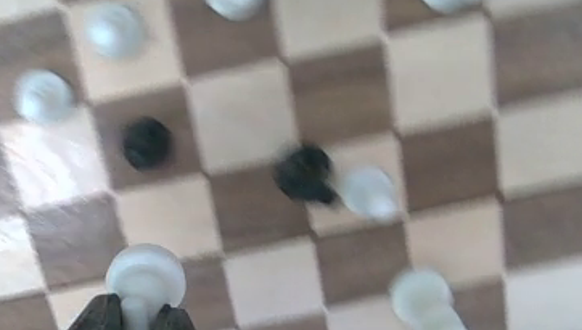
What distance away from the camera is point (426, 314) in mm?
246

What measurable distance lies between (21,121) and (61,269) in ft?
0.169

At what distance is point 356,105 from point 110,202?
83mm

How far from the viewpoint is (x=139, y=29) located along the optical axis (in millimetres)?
205

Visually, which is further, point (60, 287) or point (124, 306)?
point (60, 287)

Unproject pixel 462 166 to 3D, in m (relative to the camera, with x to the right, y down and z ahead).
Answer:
(0.053, 0.001, 0.234)

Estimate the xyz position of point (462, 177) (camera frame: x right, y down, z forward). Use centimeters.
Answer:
(5.3, 0.5, 23.5)

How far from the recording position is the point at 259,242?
230 millimetres

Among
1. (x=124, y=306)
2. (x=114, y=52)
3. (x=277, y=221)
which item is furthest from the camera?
(x=277, y=221)

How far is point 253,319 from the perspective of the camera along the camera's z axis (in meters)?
0.238

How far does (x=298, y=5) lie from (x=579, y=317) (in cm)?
14.6

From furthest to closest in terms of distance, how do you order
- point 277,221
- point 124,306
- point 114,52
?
point 277,221 → point 114,52 → point 124,306

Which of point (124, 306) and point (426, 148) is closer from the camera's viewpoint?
point (124, 306)

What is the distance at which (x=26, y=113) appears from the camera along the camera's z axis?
20.6 cm

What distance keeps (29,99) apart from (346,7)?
0.099 m

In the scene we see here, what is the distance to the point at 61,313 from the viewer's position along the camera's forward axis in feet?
0.743

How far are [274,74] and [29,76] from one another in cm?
7.4

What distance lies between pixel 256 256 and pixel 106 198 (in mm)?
53

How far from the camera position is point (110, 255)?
224mm

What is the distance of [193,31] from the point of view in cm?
21.0

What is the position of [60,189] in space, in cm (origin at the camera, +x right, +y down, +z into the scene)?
(-7.5, 0.7, 21.5)

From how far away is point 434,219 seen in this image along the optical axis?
0.237m

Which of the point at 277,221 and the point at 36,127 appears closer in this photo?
the point at 36,127
